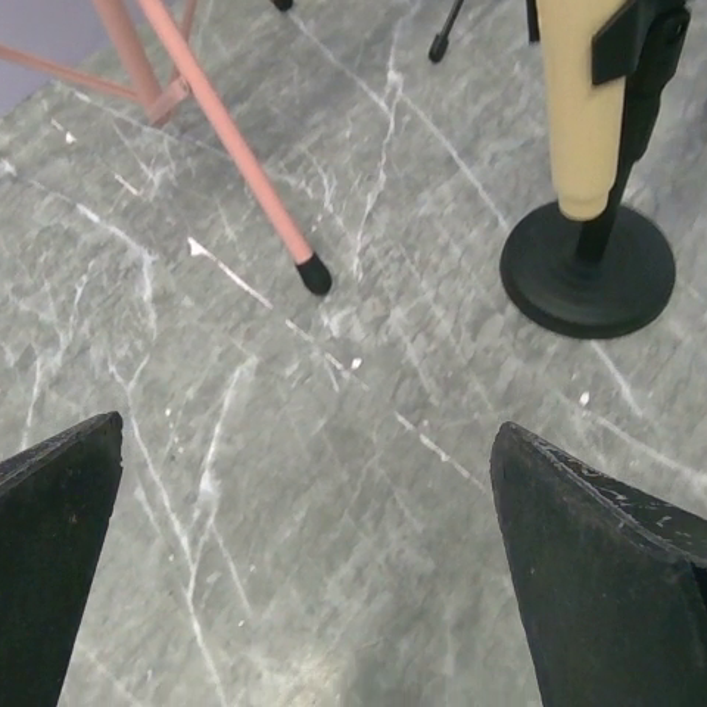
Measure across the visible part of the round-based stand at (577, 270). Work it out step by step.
Real size ≈ 11.1 cm
Edges: (499, 266), (674, 277)
Apparent size = √((674 − 499)² + (277 − 266)²) = 175 px
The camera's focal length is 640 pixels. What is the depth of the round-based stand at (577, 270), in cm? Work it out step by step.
Depth = focal length × real size ÷ apparent size = 640 × 11.1 ÷ 175 = 40.6 cm
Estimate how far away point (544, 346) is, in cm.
40.4
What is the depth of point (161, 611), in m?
0.358
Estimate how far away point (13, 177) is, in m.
0.558
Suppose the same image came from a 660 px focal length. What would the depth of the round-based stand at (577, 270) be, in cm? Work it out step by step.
Depth = focal length × real size ÷ apparent size = 660 × 11.1 ÷ 175 = 41.9 cm
